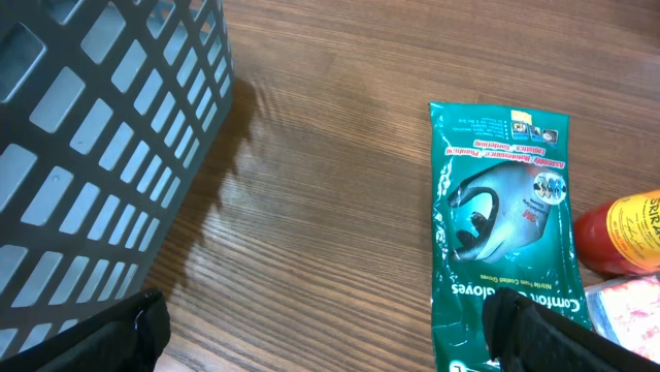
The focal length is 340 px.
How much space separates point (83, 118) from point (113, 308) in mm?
113

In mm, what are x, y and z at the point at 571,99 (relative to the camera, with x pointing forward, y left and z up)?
(362, -263, 96)

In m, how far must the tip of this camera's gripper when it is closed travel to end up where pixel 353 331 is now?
0.21

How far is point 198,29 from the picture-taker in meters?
0.22

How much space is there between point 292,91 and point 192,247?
18.7 centimetres

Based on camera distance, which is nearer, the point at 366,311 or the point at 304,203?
the point at 366,311

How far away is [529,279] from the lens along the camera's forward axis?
283 mm

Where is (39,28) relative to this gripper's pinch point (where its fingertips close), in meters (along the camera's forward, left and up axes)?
(0.023, 0.103, 0.090)

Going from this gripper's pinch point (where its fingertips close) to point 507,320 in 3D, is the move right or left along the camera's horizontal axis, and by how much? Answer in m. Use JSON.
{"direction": "right", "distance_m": 0.048}

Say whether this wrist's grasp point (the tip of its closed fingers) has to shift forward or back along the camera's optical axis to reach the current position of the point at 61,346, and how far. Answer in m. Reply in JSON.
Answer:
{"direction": "back", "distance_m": 0.033}

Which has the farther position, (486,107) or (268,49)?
(268,49)

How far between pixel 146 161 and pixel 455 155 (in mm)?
258

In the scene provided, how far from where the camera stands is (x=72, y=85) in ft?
0.46

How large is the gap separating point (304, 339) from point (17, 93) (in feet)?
0.81

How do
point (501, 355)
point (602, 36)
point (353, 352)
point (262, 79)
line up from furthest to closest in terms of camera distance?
point (602, 36), point (262, 79), point (353, 352), point (501, 355)

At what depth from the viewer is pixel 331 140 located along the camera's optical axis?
1.120 ft

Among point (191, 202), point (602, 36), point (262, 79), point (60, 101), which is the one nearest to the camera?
point (60, 101)

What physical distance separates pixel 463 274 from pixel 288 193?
0.565 feet

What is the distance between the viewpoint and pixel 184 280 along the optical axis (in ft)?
0.97

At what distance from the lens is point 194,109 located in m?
0.25

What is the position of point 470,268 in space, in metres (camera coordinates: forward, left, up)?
(0.286, -0.120, -0.069)

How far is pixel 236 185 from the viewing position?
324 millimetres

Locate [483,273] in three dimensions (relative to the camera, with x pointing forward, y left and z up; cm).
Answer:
(28.4, -12.9, -7.3)

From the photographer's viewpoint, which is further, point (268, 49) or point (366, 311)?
point (268, 49)

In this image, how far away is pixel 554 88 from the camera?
1.203ft

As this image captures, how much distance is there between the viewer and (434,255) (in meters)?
0.30

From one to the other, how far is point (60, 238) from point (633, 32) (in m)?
0.58
